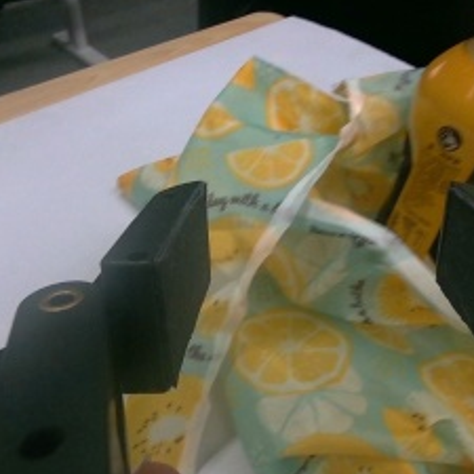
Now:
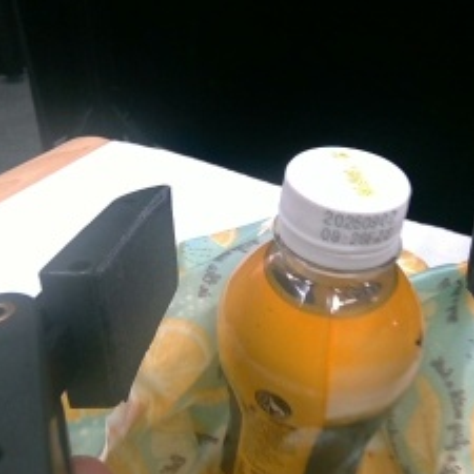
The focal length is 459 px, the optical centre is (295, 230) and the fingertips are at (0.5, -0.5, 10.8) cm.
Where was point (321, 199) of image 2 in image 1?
out of view
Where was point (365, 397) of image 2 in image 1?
out of view
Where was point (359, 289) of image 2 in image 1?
out of view
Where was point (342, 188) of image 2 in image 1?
out of view
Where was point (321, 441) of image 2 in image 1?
[473, 176]
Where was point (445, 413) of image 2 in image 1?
out of view
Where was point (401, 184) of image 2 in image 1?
out of view
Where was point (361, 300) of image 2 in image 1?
out of view
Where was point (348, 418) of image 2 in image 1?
out of view
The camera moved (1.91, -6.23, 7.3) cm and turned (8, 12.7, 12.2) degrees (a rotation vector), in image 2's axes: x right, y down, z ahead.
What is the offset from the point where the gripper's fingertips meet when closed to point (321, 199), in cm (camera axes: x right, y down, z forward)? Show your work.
In image 1: out of view, so can't triangulate
Depth by eye ≈ 9.8 cm
Right of the camera = (x - centre x) · depth / focal length = (321 - 295) · 9.8 / 459 = 0.6 cm
Down from the camera = (y - centre y) · depth / focal length = (199 - 230) · 9.8 / 459 = -0.7 cm
Offset = (right, down, depth) - fingertips = (0.6, -0.7, 9.8) - (0.5, -0.5, 10.8) = (0.1, -0.2, -1.0) cm
Between the fingers? yes
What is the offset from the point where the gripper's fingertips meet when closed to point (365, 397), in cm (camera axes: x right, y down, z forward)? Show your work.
In image 1: out of view, so can't triangulate
Depth by eye ≈ 11.3 cm
Right of the camera = (x - centre x) · depth / focal length = (365 - 295) · 11.3 / 459 = 1.7 cm
Down from the camera = (y - centre y) · depth / focal length = (397 - 230) · 11.3 / 459 = 4.1 cm
Offset = (right, down, depth) - fingertips = (1.7, 4.1, 11.3) - (0.5, -0.5, 10.8) = (1.2, 4.6, 0.5) cm
Between the fingers? no
